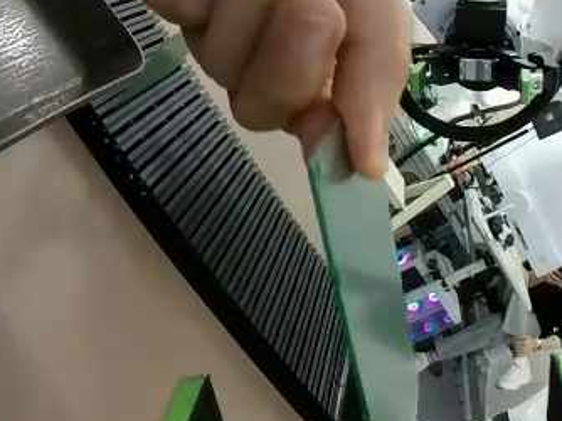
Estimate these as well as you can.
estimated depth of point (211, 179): 52.5 centimetres.
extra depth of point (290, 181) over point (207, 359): 27.6 centimetres.
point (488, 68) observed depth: 53.6 centimetres.
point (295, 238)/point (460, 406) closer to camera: Point (295, 238).
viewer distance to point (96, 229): 40.6 centimetres.
